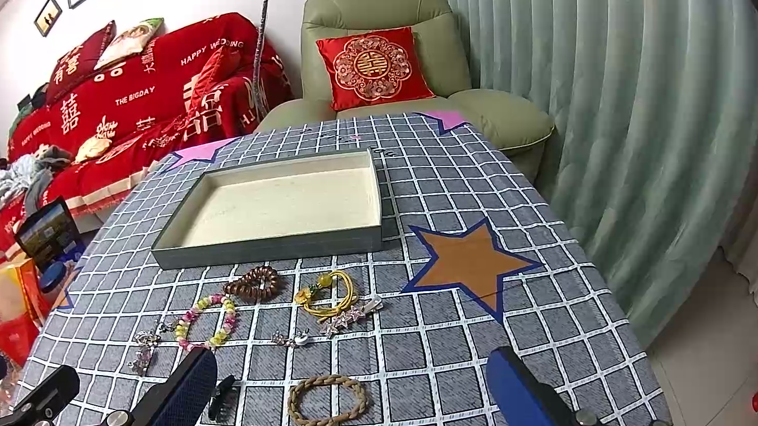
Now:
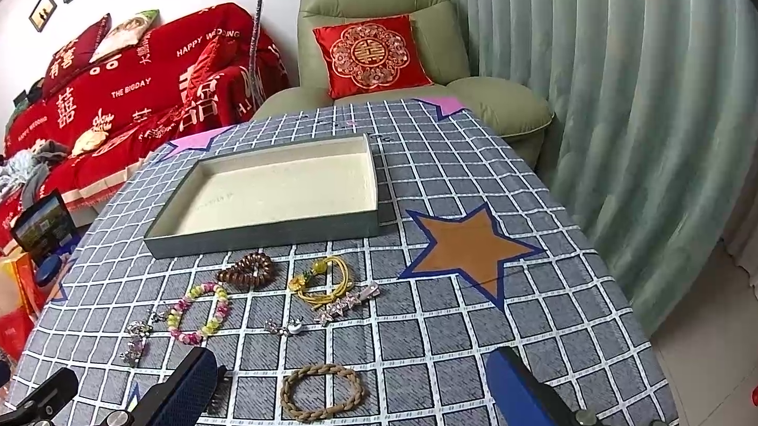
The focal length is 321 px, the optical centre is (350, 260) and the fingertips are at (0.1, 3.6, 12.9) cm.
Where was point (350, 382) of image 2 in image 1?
[354, 392]
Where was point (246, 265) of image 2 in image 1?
[253, 278]
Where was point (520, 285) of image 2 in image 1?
[519, 299]
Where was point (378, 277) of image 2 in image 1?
[381, 291]
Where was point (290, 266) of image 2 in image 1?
[296, 279]
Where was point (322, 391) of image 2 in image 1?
[327, 400]
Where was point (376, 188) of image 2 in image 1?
[379, 203]
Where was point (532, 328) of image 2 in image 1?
[530, 340]
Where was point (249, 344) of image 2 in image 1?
[257, 355]
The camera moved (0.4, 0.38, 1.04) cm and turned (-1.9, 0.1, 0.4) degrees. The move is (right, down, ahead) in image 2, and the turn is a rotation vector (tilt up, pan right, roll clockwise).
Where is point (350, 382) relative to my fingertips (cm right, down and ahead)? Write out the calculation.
In image 1: (354, 392)
Lens distortion: small
Without the rotation = (354, 392) rotated by (1.9, -0.1, -0.4) degrees = (354, 380)
Shift in x = 354 − 350 = 4 px, too small to triangulate
Estimated depth ≈ 22.9 cm
Right of the camera ≈ 0.0 cm
Down from the camera ≈ 9.3 cm
From the fingertips = (right, down, depth) − fingertips = (0.0, 9.3, 22.9) − (0.1, 3.6, 12.9) = (-0.1, 5.7, 10.0) cm
Between the fingers? no
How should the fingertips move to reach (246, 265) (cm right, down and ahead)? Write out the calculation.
In image 1: (253, 278)
Lens distortion: small
Without the rotation = (253, 278) rotated by (1.9, -0.1, -0.4) degrees = (253, 268)
Shift in x = 253 − 246 = 7 px, too small to triangulate
Estimated depth ≈ 32.2 cm
Right of the camera ≈ -10.8 cm
Down from the camera ≈ 0.6 cm
From the fingertips = (right, down, depth) − fingertips = (-10.8, 0.6, 32.2) − (0.1, 3.6, 12.9) = (-10.9, -3.0, 19.3) cm
Between the fingers? no
